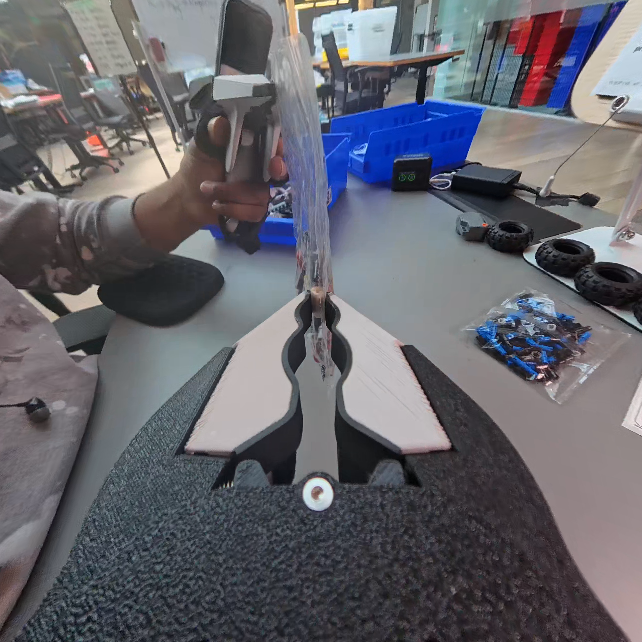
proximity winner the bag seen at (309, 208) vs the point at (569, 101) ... the bag seen at (309, 208)
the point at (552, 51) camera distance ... 340.8 cm
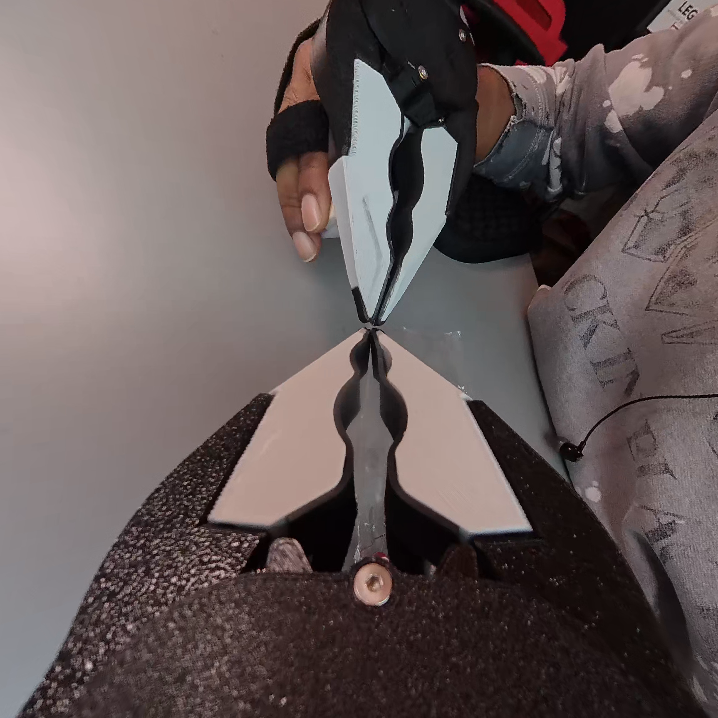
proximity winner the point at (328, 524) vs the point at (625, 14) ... the point at (328, 524)
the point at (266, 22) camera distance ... 34.2 cm
